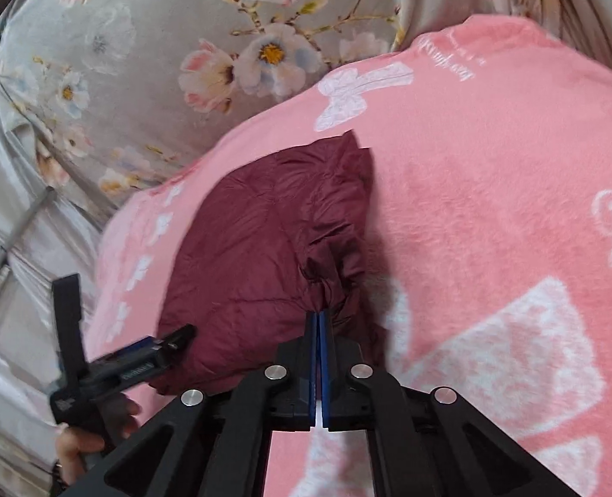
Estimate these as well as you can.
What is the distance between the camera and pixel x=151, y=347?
7 inches
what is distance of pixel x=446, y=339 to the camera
6 inches
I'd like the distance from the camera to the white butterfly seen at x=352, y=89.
19 inches
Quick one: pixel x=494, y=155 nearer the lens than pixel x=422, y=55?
yes
